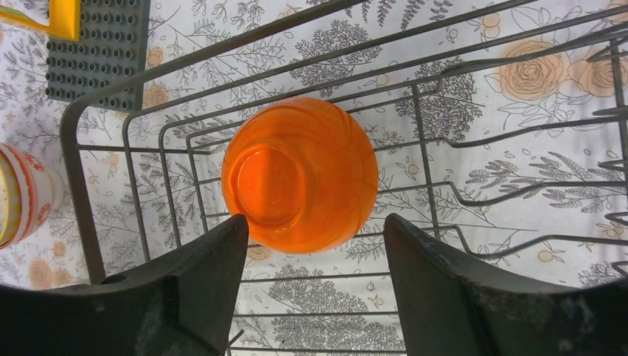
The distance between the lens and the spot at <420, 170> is 24 cm.
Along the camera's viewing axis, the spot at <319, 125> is 19 cm out.
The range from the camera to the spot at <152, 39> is 31 cm.
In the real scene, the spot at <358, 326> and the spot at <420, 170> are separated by 14 cm, point to point.
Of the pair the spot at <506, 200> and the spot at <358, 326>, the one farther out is the spot at <358, 326>.
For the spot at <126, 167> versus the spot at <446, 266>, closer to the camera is the spot at <446, 266>.
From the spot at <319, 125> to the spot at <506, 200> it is 14 cm.
